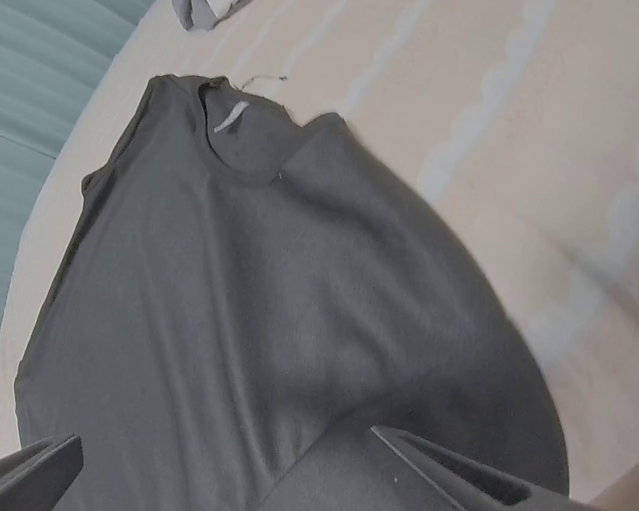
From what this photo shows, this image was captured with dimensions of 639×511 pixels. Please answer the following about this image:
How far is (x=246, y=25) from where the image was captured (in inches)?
11.76

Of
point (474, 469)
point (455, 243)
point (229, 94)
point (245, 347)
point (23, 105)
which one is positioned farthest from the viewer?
point (23, 105)

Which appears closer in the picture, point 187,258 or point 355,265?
point 355,265

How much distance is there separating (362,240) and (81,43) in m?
1.64

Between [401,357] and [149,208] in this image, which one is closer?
[401,357]

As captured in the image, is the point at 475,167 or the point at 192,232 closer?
the point at 475,167

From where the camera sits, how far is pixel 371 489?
0.330 feet

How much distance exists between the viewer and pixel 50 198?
28.81 inches

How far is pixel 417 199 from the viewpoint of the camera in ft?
0.47

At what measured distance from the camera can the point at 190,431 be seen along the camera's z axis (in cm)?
15.2

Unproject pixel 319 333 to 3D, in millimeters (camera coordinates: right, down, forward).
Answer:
(1, 34, 138)

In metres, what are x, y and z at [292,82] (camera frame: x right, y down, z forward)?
(-0.014, -0.129, 0.221)

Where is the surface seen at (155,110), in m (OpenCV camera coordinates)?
(-0.188, -0.184, 0.328)

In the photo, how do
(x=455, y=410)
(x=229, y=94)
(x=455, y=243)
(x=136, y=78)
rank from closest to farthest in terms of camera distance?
1. (x=455, y=410)
2. (x=455, y=243)
3. (x=229, y=94)
4. (x=136, y=78)

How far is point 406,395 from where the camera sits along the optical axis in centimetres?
10.9

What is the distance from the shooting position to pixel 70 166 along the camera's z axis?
68.8cm

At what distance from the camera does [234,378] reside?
0.487 feet

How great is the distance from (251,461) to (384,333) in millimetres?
86

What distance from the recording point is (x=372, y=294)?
0.13 meters

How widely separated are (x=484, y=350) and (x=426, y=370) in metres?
0.02

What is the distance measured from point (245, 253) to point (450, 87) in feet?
0.47

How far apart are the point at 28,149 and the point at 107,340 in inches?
63.49

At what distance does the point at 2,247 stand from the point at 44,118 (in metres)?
0.92
